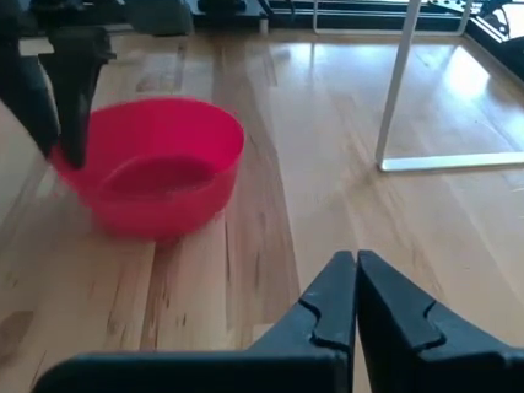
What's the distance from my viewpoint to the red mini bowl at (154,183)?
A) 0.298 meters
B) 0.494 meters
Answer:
A)
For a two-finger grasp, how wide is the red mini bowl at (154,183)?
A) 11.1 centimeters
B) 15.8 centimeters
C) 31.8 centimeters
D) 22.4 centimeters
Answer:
A)
